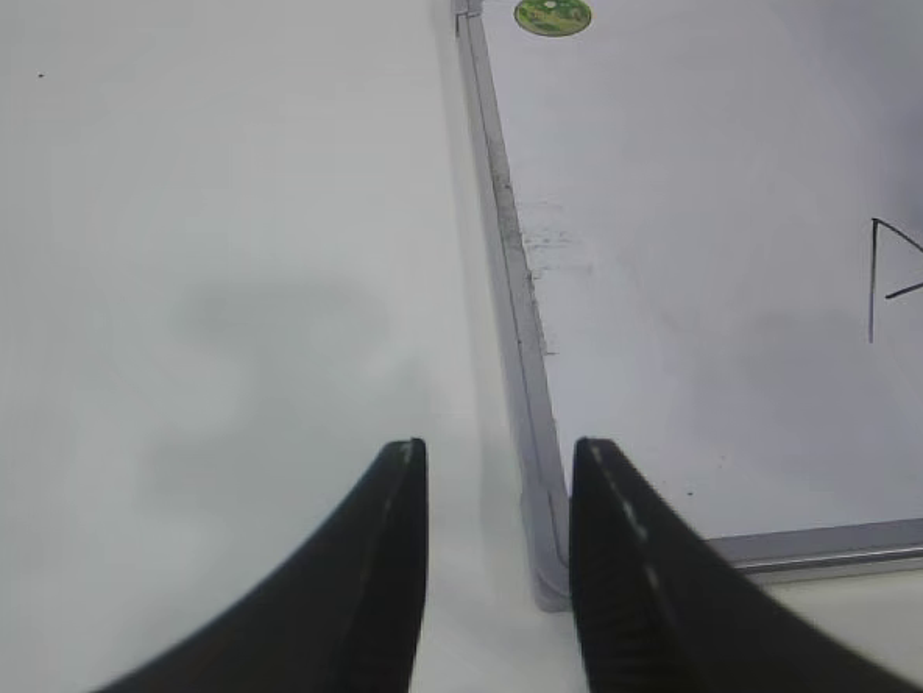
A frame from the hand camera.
Does the extended centerline of the gripper come within 4 cm of the blackboard near (509, 256)? Yes or no?

no

Determine the axial distance between the fingertips and the blackboard near (509, 256). A rough figure will do.

about 29 cm

